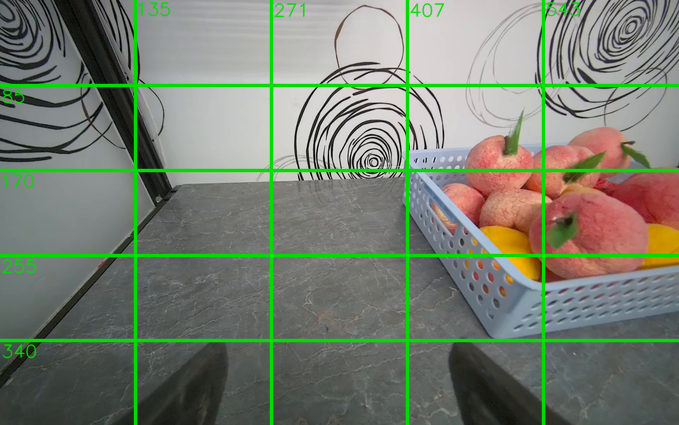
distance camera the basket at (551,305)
approximately 196 mm
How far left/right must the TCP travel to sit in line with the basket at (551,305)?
right 176 mm
